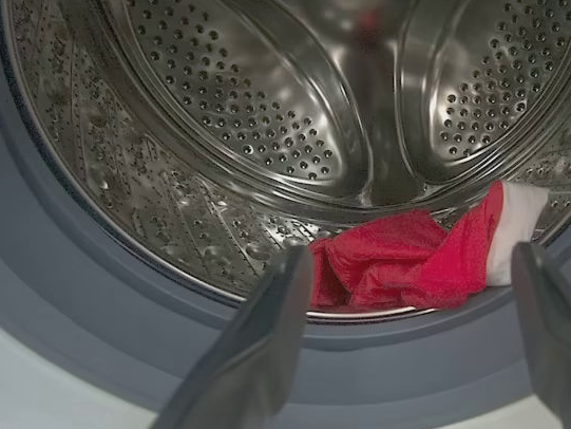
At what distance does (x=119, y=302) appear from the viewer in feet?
0.958

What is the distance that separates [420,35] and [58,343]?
1.358 ft

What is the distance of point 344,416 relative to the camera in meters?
0.289

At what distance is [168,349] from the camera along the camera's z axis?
0.292m

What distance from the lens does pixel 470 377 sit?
0.854ft

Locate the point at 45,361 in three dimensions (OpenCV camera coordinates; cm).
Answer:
(-11.5, 7.3, 28.2)

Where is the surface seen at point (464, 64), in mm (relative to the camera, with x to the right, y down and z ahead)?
(184, -156, 505)

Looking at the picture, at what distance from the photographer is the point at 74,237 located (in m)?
0.292

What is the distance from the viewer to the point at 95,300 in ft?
0.928

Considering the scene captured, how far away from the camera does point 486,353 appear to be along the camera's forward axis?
0.264 m

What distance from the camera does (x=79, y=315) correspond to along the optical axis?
274 millimetres

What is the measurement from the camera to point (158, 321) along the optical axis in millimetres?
299

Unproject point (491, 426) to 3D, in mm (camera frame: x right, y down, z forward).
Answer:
(114, 120, 271)
